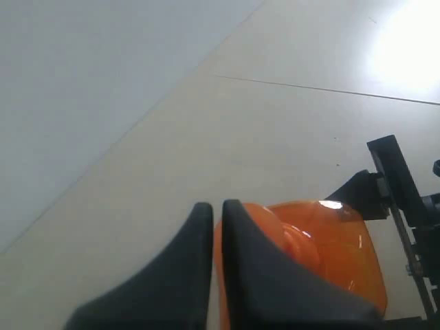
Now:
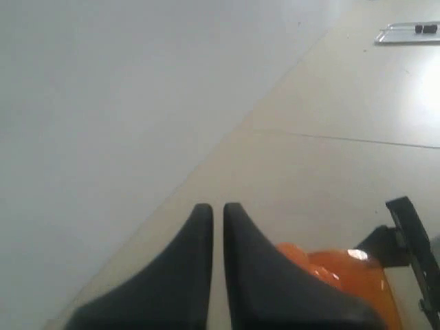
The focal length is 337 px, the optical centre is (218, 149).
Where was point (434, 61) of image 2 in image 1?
[400, 11]
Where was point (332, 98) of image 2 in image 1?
[295, 45]
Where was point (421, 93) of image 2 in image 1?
[386, 43]
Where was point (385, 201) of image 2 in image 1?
[348, 152]
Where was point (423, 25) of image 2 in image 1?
out of view
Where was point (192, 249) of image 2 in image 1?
on the gripper
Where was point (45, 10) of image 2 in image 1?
out of view
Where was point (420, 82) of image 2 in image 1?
[386, 32]
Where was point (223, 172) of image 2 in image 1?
[174, 121]
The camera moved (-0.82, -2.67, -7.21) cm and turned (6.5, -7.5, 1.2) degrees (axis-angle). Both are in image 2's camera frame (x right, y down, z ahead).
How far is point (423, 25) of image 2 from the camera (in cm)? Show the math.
Same point in image 1: out of view, so can't triangulate
Depth ≈ 105.3 cm
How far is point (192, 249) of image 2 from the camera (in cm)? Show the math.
Same point in image 1: it moves with the camera, so can't triangulate
Depth ≈ 8.2 cm
